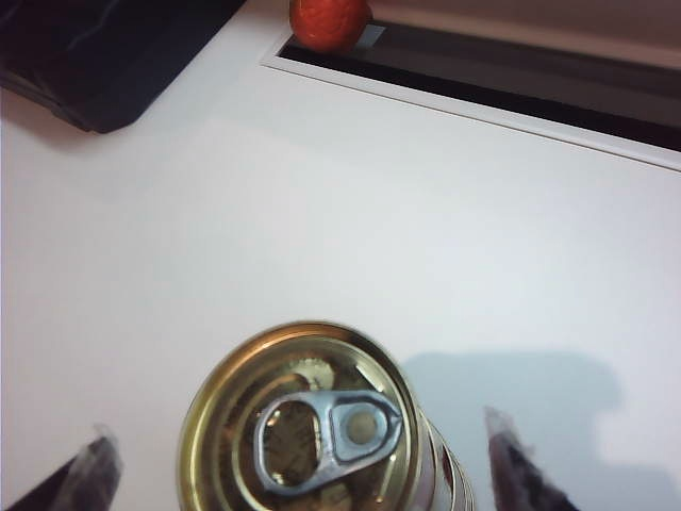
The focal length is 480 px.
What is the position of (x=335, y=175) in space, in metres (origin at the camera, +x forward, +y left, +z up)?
(0.383, 0.009, 0.063)

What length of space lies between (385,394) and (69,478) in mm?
60

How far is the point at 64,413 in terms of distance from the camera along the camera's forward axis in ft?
1.15

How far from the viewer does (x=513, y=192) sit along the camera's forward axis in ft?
1.07

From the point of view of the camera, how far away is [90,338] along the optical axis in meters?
0.38

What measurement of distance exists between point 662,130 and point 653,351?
0.15 metres

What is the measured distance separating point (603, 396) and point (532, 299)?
0.206 ft

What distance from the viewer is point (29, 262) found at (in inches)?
17.64

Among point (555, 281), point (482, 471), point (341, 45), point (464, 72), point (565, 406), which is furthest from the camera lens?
point (341, 45)

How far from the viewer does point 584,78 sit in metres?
0.35

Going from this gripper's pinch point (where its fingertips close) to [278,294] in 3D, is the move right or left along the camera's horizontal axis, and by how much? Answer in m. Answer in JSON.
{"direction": "left", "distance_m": 0.040}

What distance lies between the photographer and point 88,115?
48.0 centimetres

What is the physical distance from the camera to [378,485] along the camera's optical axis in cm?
9.8

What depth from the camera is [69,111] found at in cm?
48.0

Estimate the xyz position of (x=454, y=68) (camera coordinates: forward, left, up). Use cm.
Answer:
(39.9, -8.9, 15.2)

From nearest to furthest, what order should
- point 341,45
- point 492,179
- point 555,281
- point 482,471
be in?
point 482,471, point 555,281, point 492,179, point 341,45

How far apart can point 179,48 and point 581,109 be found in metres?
0.38

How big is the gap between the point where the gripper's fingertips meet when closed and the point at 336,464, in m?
0.009

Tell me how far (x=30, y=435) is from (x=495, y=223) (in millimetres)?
361

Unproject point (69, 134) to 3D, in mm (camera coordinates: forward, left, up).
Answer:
(536, 305, 131)

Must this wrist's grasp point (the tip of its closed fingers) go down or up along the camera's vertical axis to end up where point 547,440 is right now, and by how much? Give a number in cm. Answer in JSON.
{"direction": "down", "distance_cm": 5.7}

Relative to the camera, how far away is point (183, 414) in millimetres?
319

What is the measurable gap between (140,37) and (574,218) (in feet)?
1.33

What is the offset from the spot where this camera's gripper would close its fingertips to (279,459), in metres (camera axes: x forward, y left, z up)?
(0.007, 0.005, -0.006)

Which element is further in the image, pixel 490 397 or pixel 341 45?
pixel 341 45

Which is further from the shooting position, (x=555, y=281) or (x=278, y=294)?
(x=278, y=294)

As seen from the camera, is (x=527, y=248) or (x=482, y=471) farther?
(x=527, y=248)
